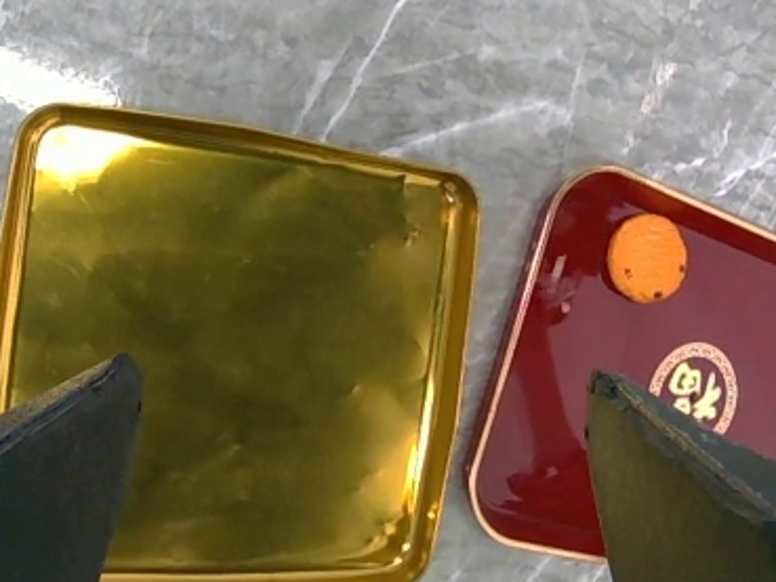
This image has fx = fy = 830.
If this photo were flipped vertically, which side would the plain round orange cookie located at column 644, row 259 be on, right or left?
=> right
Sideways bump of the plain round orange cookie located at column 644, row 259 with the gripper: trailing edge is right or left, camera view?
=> left
